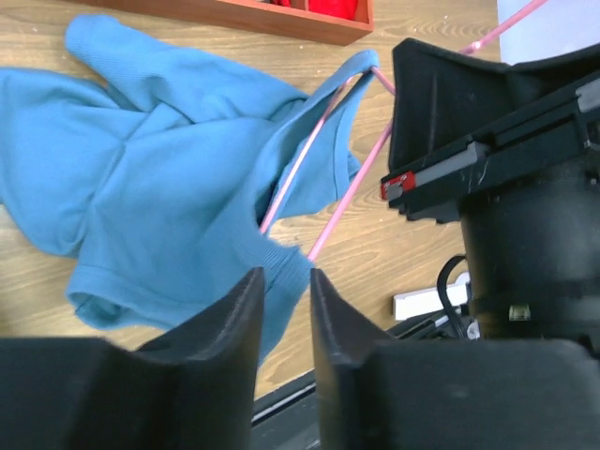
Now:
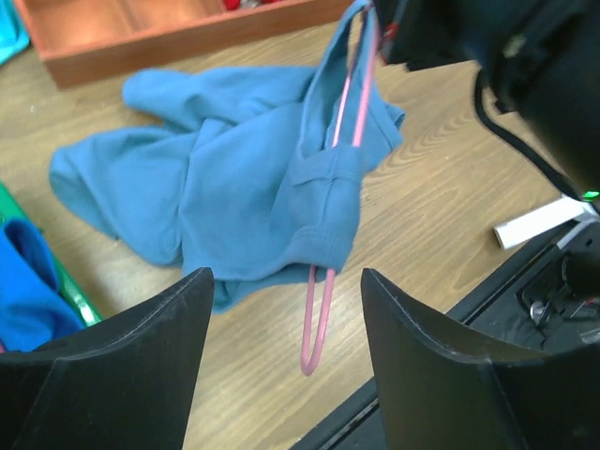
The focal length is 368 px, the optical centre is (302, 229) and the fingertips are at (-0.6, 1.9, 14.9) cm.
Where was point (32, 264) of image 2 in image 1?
out of view
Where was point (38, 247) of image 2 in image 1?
out of view
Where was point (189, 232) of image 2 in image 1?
[97, 233]
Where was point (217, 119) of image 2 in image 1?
[173, 108]
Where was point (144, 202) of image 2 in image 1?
[52, 173]
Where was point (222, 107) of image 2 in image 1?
[184, 100]
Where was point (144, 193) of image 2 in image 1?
[56, 162]
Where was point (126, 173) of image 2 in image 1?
[39, 130]
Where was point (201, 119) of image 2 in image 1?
[155, 100]
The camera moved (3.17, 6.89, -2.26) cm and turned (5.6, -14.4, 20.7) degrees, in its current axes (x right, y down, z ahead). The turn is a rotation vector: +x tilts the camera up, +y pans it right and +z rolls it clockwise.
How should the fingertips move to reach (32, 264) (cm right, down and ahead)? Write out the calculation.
Same point in image 1: out of view, so can't triangulate
Depth by eye ≈ 25.7 cm
Right of the camera ≈ -19.1 cm
Down from the camera ≈ 2.5 cm
Offset = (right, down, depth) - fingertips = (-19.1, 2.5, 25.7) - (-0.6, 1.9, 14.9) = (-18.5, 0.6, 10.8) cm
Between the fingers? no
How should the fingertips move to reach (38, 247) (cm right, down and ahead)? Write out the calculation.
Same point in image 1: out of view, so can't triangulate
Depth by eye ≈ 25.7 cm
Right of the camera ≈ -18.7 cm
Down from the camera ≈ 1.2 cm
Offset = (right, down, depth) - fingertips = (-18.7, 1.2, 25.7) - (-0.6, 1.9, 14.9) = (-18.1, -0.7, 10.8) cm
Between the fingers? no
